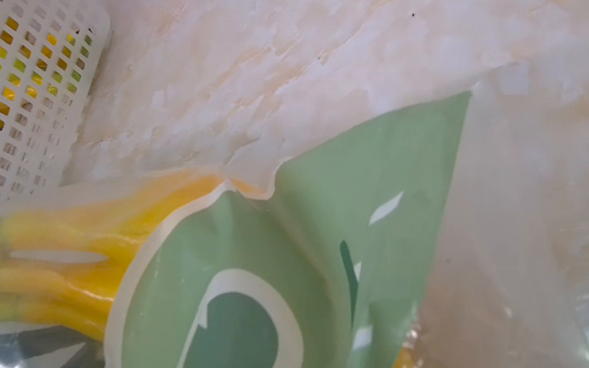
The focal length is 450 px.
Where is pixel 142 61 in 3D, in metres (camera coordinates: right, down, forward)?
(-0.114, -0.087, 0.373)

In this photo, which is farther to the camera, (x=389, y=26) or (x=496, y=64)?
(x=389, y=26)

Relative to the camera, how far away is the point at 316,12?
0.920 ft

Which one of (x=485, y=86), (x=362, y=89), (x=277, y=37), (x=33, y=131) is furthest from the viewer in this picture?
(x=33, y=131)

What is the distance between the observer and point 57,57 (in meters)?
0.363

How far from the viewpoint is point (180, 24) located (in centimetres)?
36.2

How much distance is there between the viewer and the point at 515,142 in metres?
0.181

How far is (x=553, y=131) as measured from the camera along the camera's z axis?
0.570ft

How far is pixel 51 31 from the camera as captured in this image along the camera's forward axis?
0.358 meters

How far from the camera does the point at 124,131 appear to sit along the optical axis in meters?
0.352

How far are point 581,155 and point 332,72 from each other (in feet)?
0.450

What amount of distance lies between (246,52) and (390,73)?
0.111m

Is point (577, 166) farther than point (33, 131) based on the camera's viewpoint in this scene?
No

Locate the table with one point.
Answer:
(419, 1)

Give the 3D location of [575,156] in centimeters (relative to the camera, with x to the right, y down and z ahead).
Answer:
(11.1, -1.0, 16.5)

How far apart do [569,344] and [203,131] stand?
23.3 centimetres

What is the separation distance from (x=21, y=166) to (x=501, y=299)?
31.9 centimetres

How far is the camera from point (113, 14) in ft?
1.402
